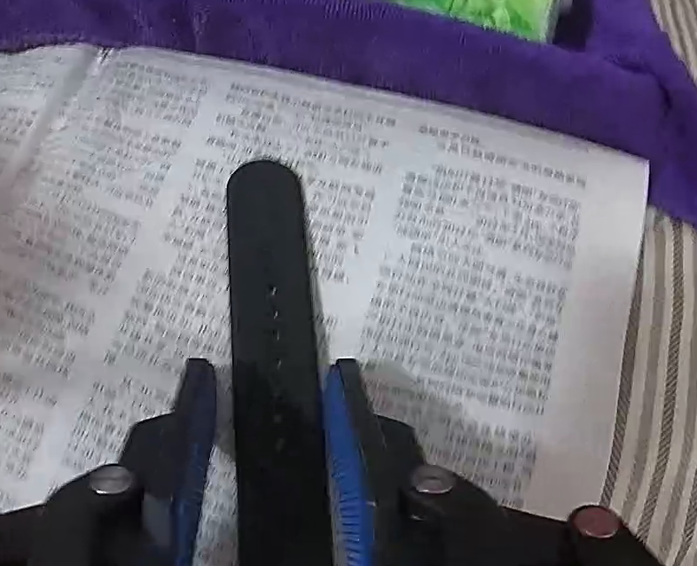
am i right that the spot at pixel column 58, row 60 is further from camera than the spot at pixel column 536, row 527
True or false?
True.
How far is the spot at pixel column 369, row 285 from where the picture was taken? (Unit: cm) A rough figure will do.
14 centimeters.
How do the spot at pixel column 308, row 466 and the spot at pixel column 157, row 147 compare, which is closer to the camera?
The spot at pixel column 308, row 466.
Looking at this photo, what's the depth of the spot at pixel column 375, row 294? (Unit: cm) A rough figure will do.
14 centimeters.
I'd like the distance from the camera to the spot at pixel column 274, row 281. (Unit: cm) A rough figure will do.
13 centimeters.
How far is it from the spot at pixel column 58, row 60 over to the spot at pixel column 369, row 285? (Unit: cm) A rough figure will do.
13 centimeters.
